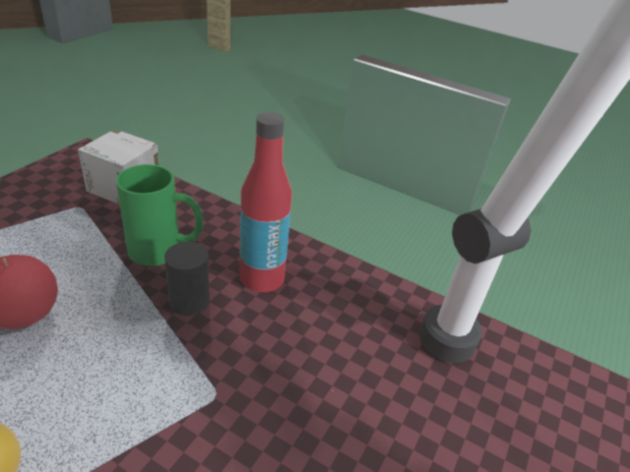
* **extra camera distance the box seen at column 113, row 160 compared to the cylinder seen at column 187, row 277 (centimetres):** 15.1
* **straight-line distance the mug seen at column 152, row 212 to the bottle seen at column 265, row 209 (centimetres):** 15.1
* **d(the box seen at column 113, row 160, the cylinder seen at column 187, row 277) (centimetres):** 25.9
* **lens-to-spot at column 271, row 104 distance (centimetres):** 283.9
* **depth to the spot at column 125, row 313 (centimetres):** 61.8
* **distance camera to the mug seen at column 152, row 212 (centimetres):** 63.6
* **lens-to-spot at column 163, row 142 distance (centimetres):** 241.4
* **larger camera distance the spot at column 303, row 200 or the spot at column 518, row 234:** spot at column 303, row 200
